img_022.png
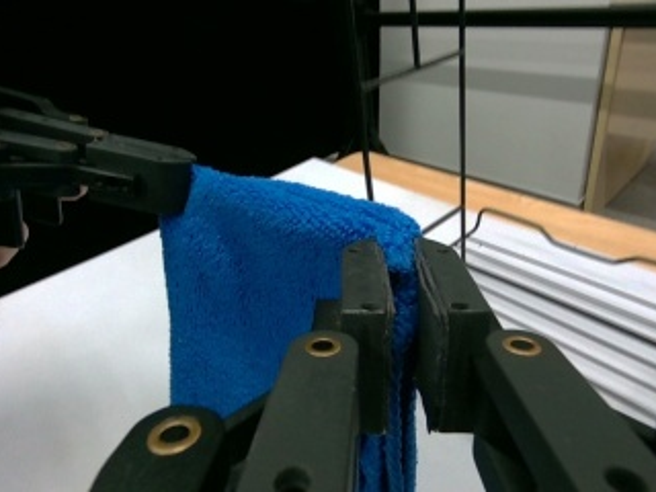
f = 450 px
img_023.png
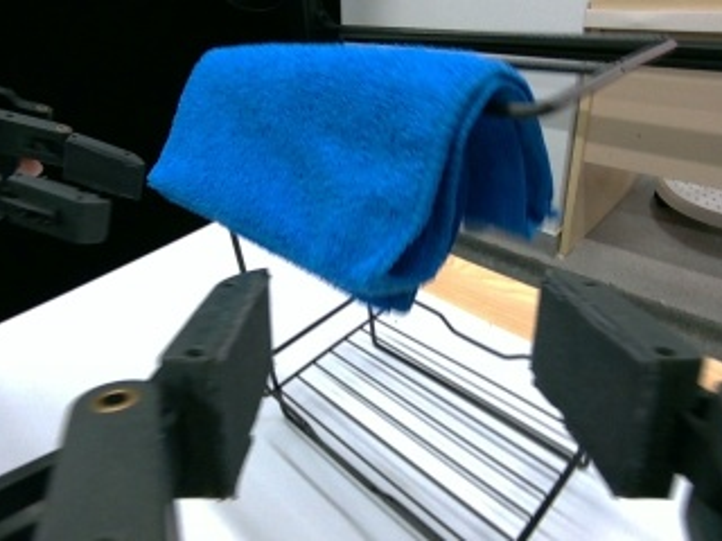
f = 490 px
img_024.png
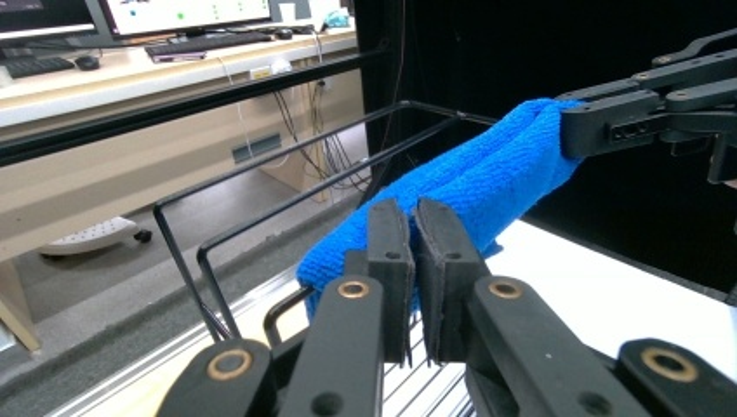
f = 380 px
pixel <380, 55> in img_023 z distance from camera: 15.4 cm
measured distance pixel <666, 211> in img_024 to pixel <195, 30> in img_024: 173.9 cm
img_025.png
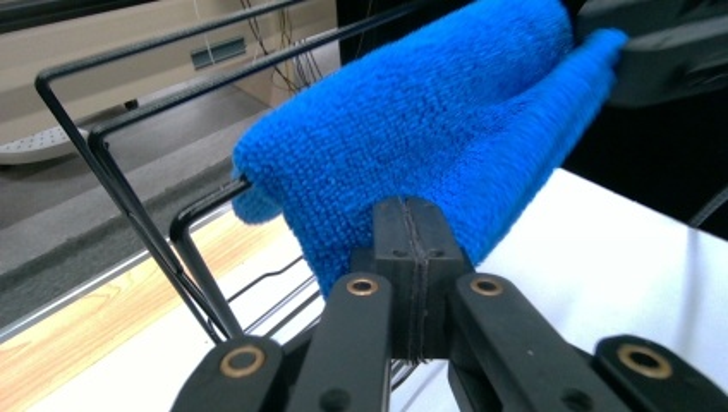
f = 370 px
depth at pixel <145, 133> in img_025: 161.6 cm
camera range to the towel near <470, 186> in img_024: 15.2 cm
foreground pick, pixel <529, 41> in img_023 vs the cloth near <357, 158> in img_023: the cloth near <357, 158> in img_023
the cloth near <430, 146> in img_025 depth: 13.4 cm
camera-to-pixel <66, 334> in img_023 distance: 50.6 cm
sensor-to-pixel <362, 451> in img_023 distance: 35.6 cm
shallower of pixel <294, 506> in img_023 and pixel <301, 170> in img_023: pixel <301, 170> in img_023
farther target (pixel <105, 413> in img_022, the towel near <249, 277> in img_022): pixel <105, 413> in img_022
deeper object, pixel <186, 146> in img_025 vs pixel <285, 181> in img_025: pixel <186, 146> in img_025
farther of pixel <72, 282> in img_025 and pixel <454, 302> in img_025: pixel <72, 282> in img_025
